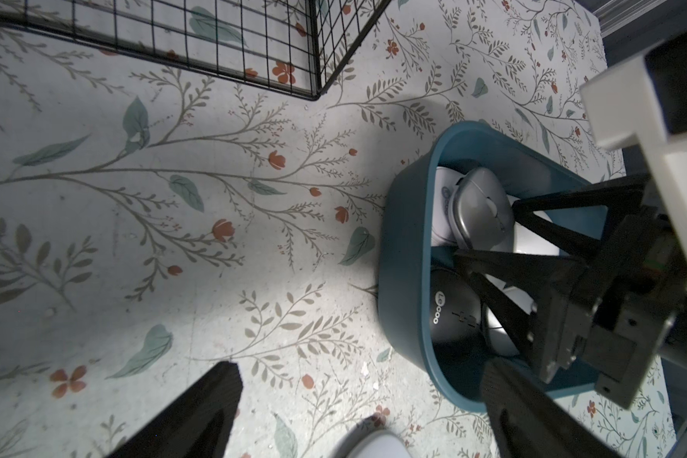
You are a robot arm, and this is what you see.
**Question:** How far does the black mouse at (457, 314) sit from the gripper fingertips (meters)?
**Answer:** 0.117 meters

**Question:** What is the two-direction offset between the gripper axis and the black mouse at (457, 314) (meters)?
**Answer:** Right 0.072 meters; down 0.050 meters

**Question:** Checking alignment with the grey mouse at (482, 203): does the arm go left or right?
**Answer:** Right

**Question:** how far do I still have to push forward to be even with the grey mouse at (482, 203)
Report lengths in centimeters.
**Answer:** 12.0 centimeters

